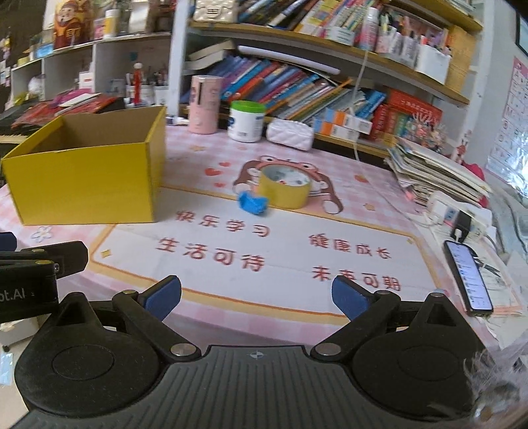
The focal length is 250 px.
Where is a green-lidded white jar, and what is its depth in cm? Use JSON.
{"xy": [246, 121], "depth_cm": 60.2}
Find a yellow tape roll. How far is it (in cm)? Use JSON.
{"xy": [284, 190], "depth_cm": 39.3}
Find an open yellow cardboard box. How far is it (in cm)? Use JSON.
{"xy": [86, 185], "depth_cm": 26.5}
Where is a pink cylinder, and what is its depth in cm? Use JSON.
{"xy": [205, 104], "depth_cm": 60.0}
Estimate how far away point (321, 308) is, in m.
0.260
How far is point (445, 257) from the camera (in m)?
0.357
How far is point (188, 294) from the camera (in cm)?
25.1
